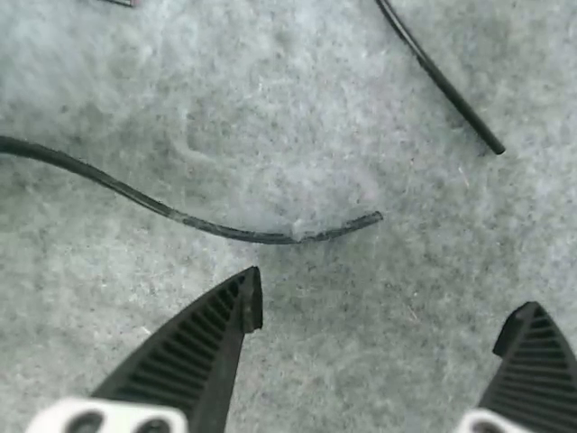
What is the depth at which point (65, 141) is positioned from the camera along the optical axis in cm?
12.8

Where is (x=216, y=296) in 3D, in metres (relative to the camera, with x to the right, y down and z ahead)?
(-0.022, 0.021, 0.109)

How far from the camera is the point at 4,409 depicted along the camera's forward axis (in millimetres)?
131

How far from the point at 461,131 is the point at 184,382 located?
0.122 m

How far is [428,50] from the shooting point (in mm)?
143

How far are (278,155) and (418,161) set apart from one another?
5.0 cm

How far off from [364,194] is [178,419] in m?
0.094

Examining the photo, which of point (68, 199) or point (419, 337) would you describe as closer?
point (68, 199)

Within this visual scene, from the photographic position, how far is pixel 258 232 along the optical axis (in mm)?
139

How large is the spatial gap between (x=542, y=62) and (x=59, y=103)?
167 millimetres

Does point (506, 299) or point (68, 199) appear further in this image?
point (506, 299)

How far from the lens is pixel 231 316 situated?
10.5 centimetres

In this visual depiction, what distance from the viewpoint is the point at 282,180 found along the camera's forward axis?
13.8 cm

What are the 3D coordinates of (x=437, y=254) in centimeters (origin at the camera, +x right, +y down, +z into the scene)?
(5.2, 1.4, 14.9)

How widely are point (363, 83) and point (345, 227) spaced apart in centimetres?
5.0

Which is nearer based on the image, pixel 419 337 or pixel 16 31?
pixel 16 31

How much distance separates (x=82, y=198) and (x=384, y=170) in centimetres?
10.1

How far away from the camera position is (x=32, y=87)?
0.410 ft

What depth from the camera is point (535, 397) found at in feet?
0.268

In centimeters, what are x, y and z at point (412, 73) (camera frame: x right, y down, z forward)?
(4.0, -5.0, 14.2)

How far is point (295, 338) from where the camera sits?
14.3cm
